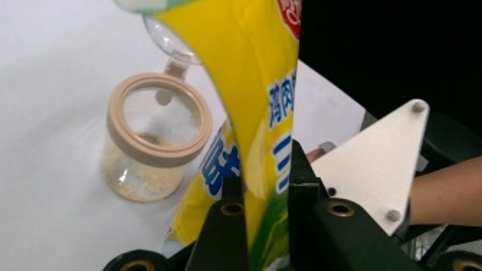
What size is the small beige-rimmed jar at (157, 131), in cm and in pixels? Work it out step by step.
Physical size ≈ 12.4 cm
Endpoints: (149, 201), (166, 68)
Size in pixels = sqrt((166 - 149)^2 + (201 - 68)^2) = 134 px
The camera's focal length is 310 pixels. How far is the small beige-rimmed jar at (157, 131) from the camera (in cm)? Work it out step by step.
Depth = focal length * physical size / size in pixels = 310 * 12.4 / 134 = 28.7 cm
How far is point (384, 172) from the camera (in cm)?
14.9
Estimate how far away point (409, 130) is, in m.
0.152
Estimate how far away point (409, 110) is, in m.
0.155
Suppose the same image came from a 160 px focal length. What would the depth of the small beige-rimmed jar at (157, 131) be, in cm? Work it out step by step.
Depth = focal length * physical size / size in pixels = 160 * 12.4 / 134 = 14.8 cm
